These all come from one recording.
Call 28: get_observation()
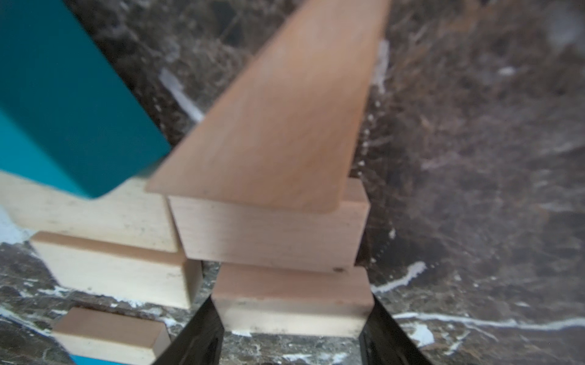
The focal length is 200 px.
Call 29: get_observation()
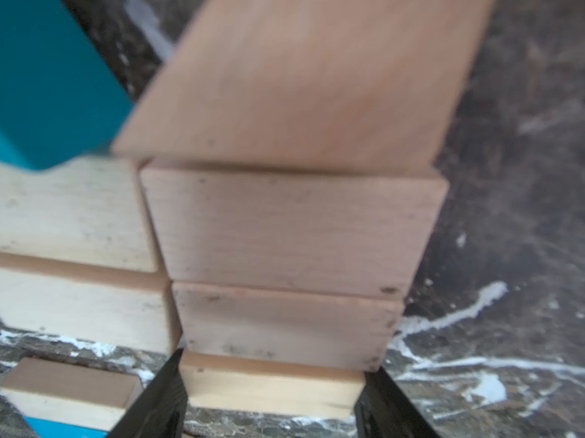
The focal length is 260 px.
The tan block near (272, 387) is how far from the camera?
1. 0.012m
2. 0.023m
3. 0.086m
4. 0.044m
3. 0.086m
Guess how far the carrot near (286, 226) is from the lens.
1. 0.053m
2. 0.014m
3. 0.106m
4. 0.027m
1. 0.053m
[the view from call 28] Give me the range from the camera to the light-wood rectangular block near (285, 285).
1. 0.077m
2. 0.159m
1. 0.077m
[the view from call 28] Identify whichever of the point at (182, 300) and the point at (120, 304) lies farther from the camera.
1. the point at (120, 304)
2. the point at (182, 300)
1. the point at (120, 304)
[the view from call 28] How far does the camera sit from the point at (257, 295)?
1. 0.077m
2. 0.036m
1. 0.077m
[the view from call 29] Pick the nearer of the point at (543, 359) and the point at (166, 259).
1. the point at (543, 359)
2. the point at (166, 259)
2. the point at (166, 259)
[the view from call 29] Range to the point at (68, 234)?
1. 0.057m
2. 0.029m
1. 0.057m
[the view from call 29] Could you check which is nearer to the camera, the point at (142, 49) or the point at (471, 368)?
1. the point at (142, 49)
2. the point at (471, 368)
1. the point at (142, 49)
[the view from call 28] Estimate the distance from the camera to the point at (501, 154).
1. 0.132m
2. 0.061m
2. 0.061m
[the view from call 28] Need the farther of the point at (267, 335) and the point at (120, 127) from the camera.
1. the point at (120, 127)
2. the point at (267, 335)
2. the point at (267, 335)
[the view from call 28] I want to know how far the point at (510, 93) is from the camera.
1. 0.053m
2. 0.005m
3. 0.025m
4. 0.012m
1. 0.053m
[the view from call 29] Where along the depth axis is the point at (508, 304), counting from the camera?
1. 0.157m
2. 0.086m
2. 0.086m
